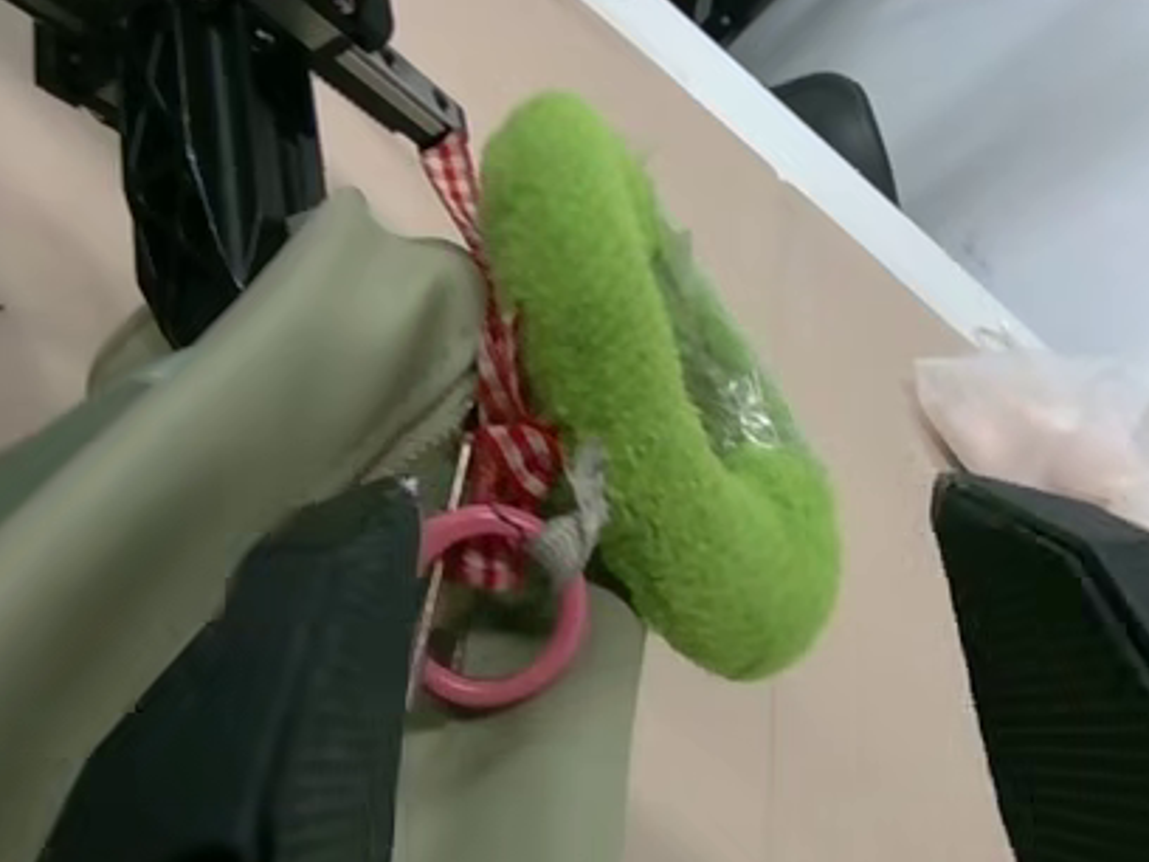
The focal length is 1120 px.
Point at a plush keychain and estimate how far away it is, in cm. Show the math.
Position in the image: (719, 536)
Edge pixels: (496, 135), (795, 658)
Size in pixels = sqrt((795 - 496)^2 + (658 - 135)^2) = 602 px
Physical size ≈ 7.3 cm
Distance from the camera = focal length * physical size / size in pixels = 1120 * 7.3 / 602 = 13.6 cm
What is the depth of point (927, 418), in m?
0.646
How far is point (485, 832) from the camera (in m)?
0.112
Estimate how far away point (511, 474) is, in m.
0.128
